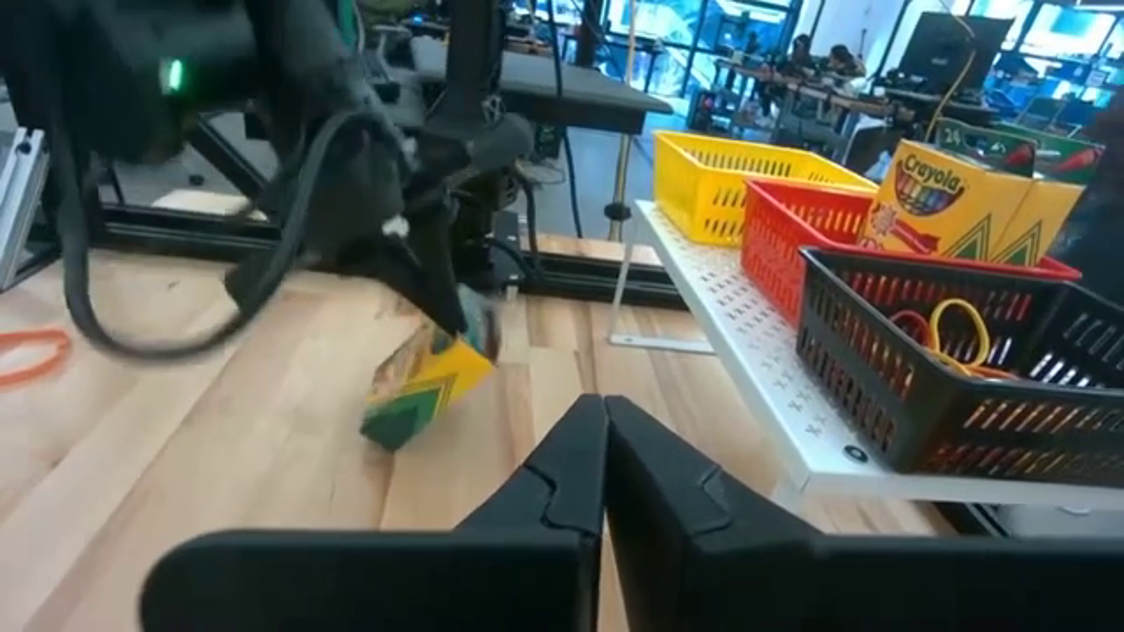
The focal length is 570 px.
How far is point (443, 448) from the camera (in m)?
0.383
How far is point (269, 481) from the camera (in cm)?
33.5
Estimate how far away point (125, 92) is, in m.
0.203
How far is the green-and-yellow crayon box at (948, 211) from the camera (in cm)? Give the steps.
Actual size: about 6.9 cm
Edges: (881, 191), (1005, 229)
Size in pixels = sqrt((1005 - 881)^2 + (229 - 191)^2) = 130 px
Distance from the camera = focal length * actual size / size in pixels = 570 * 6.9 / 130 = 30.3 cm
